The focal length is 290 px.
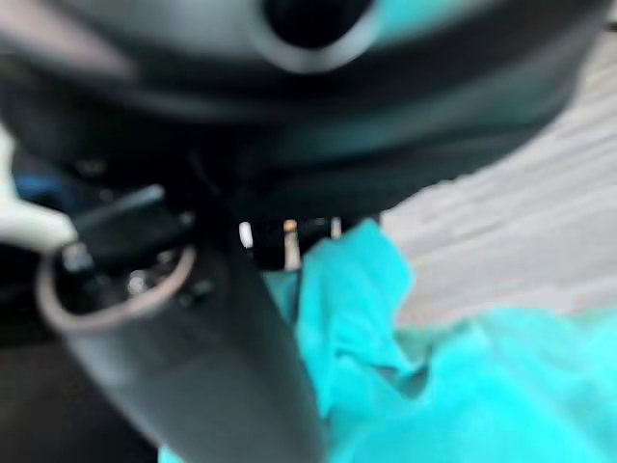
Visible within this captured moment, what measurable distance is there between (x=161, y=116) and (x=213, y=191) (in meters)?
0.02

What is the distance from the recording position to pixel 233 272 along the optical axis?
6.4 centimetres

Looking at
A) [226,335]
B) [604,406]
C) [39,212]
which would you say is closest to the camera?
[226,335]

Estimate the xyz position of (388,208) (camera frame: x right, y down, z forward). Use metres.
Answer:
(0.023, -0.009, 0.083)

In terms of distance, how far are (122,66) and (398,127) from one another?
0.05m

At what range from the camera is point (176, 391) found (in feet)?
0.20

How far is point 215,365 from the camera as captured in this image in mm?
61

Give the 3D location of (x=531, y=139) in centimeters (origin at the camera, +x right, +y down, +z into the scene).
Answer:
(5.0, -2.3, 6.5)

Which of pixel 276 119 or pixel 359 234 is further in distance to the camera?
pixel 359 234

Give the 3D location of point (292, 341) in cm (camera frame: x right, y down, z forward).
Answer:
(-0.5, 3.0, 8.8)

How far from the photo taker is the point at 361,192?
73mm

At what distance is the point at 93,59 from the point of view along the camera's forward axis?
0.04 meters

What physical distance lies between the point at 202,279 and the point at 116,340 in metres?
0.02

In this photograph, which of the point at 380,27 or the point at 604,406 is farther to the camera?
the point at 604,406

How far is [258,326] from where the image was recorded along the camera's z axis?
0.232ft

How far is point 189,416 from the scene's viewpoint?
65mm

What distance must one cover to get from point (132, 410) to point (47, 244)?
180mm

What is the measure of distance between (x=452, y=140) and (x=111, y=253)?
71 mm

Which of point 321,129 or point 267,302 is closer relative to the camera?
point 321,129

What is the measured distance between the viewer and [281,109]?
50 mm

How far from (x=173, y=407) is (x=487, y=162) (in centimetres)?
9.0

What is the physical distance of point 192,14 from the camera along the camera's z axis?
0.04 m

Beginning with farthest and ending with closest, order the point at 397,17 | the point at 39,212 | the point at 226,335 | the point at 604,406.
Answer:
the point at 39,212
the point at 604,406
the point at 226,335
the point at 397,17
